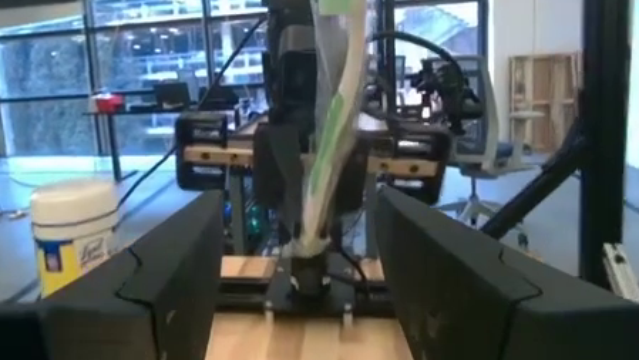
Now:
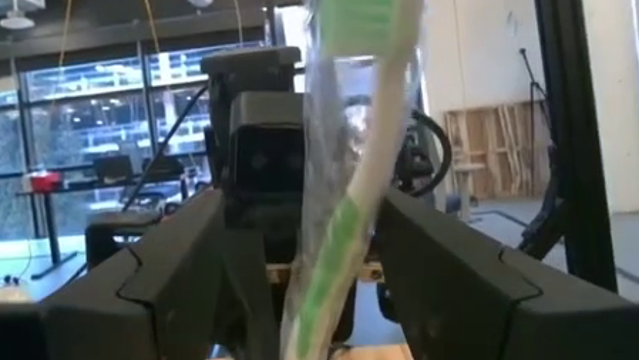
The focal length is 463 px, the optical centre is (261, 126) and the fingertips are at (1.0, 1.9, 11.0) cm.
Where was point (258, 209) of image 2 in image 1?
[298, 113]
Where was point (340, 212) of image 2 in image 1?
[333, 104]
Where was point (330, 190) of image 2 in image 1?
[329, 90]
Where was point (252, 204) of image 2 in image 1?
[294, 109]
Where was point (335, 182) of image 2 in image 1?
[330, 84]
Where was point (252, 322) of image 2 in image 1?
[289, 188]
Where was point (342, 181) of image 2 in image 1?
[336, 83]
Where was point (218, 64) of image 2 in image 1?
[276, 0]
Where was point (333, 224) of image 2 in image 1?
[329, 113]
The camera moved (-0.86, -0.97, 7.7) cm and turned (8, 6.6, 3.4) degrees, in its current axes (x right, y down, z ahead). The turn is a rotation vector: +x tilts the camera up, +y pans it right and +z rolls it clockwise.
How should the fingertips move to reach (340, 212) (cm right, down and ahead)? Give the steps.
Match in image 1: (333, 104)
Lens distortion: small
With the camera's turn undone = (333, 104) rotated by (-8, -6.6, -3.4) degrees = (280, 166)
Disparity in x = 280 − 340 = -60 px
Pixels from centre = 280 − 261 = 19 px
Depth = (focal length × move right − pixels from centre × move ahead) / disparity = (463 × (-0.86) − 19 × 7.7) / (-60) = (-398.18 − 146.3) / (-60) = -544.48 / (-60) = 9.1 cm
Right of the camera = (x − centre x) × depth / focal length = (340 − 261) × 9.1 / 463 = 1.6 cm
Down from the camera = (y − centre y) × depth / focal length = (212 − 126) × 9.1 / 463 = 1.7 cm
Offset = (right, down, depth) − fingertips = (1.6, 1.7, 9.1) − (1.0, 1.9, 11.0) = (0.6, -0.2, -1.9) cm
Would closing now pinch that exact spot? yes
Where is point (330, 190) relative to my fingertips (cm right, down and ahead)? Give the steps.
Match in image 1: (329, 90)
Lens distortion: small
With the camera's turn undone = (329, 90) rotated by (-8, -6.6, -3.4) degrees = (275, 152)
Disparity in x = 275 − 330 = -55 px
Pixels from centre = 275 − 261 = 14 px
Depth = (focal length × move right − pixels from centre × move ahead) / disparity = (463 × (-0.86) − 14 × 7.7) / (-55) = (-398.18 − 107.8) / (-55) = -505.98 / (-55) = 9.2 cm
Right of the camera = (x − centre x) × depth / focal length = (330 − 261) × 9.2 / 463 = 1.4 cm
Down from the camera = (y − centre y) × depth / focal length = (190 − 126) × 9.2 / 463 = 1.3 cm
Offset = (right, down, depth) − fingertips = (1.4, 1.3, 9.2) − (1.0, 1.9, 11.0) = (0.4, -0.6, -1.8) cm
Would closing now pinch that exact spot? maybe
